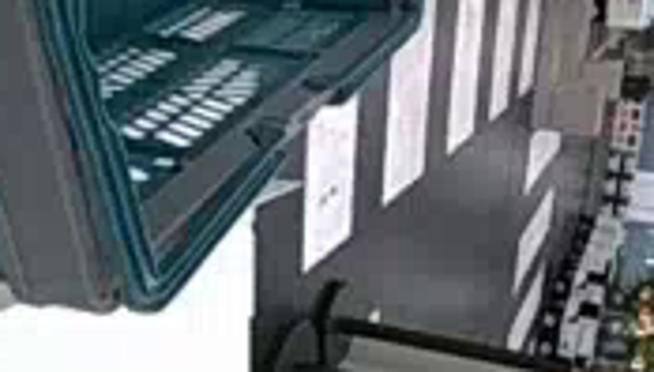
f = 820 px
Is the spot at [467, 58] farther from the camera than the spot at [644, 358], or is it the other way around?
The spot at [644, 358]
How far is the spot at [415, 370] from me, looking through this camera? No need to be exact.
10 ft
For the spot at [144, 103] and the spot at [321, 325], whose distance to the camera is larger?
The spot at [321, 325]
